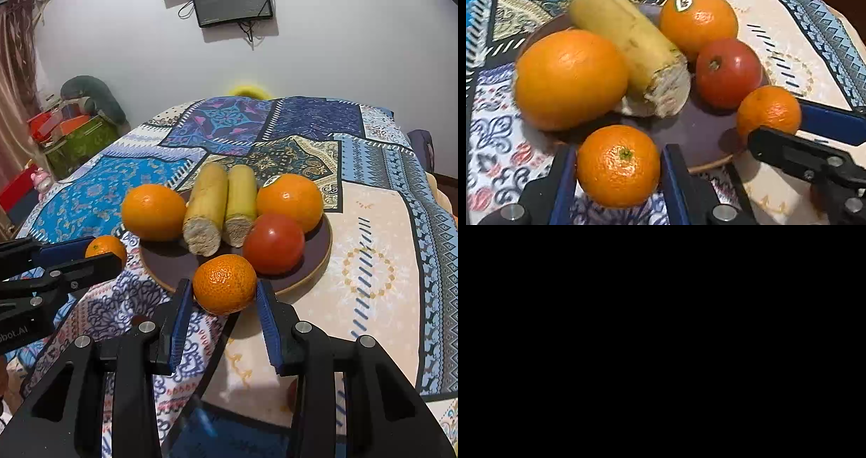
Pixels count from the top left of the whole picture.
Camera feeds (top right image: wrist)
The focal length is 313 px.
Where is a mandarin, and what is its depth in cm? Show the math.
Pixel: (618, 167)
Edge pixels: (618, 125), (618, 209)
Apparent size = 209 − 125 = 84 px
Actual size ≈ 3.2 cm
Depth = focal length × actual size ÷ apparent size = 313 × 3.2 ÷ 84 = 11.9 cm
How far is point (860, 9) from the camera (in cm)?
146.3
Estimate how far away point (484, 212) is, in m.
0.155
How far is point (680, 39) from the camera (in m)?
0.232
